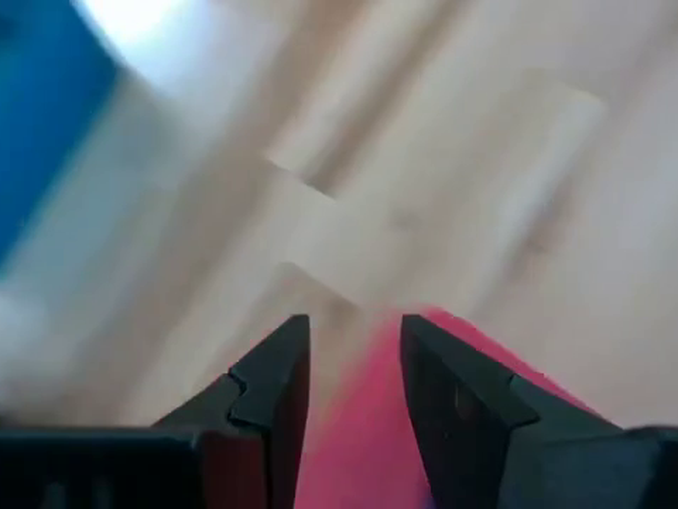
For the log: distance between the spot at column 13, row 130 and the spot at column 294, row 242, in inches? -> 5.9 inches.
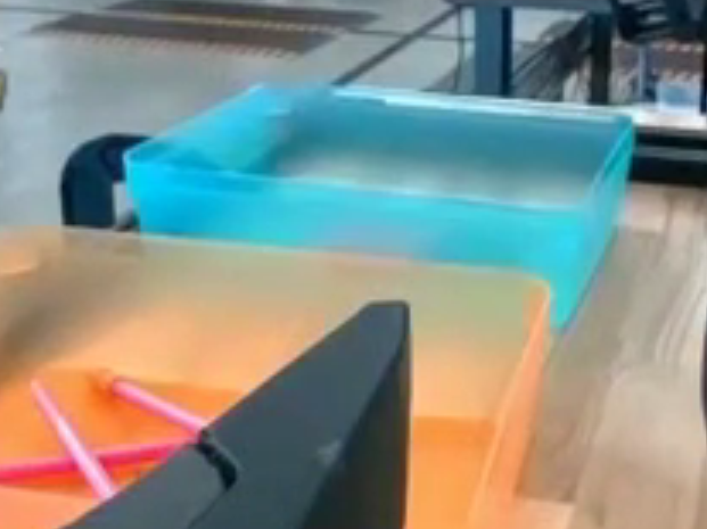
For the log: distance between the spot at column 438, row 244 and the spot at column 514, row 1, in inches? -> 55.5 inches.
